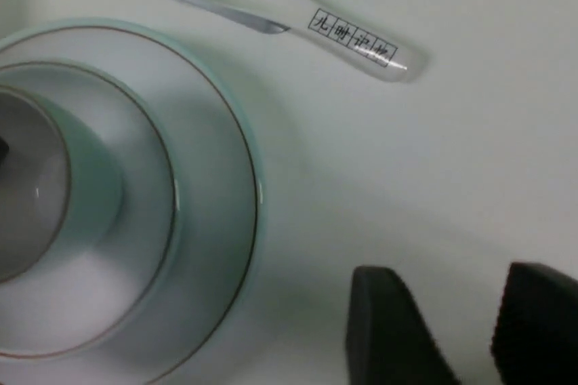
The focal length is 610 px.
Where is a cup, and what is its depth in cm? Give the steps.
Pixel: (38, 213)
Endpoints: (7, 280), (24, 91)
Size in pixels = √((24 - 7)² + (280 - 91)²) = 190 px
Actual size ≈ 6.6 cm
Depth = focal length · actual size / size in pixels = 610 · 6.6 / 190 = 21.2 cm
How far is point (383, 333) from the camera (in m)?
0.088
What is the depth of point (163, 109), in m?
0.287
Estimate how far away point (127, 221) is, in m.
0.252
